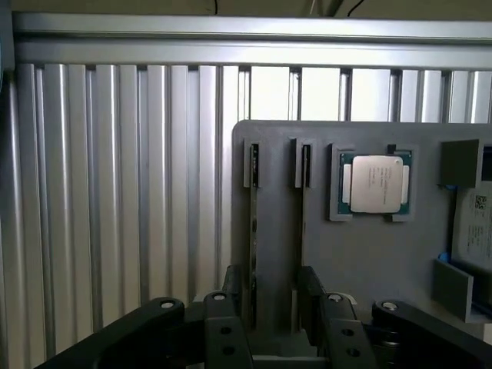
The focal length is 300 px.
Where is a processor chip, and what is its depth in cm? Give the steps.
Pixel: (377, 188)
Endpoints: (378, 155), (378, 213)
Span in pixels = 213 - 155 = 58 px
Real span ≈ 4.2 cm
Distance from the camera = focal length * real span / span in pixels = 300 * 4.2 / 58 = 21.7 cm
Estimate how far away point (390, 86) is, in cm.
23.9
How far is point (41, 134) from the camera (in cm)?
23.9
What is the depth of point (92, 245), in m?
0.246
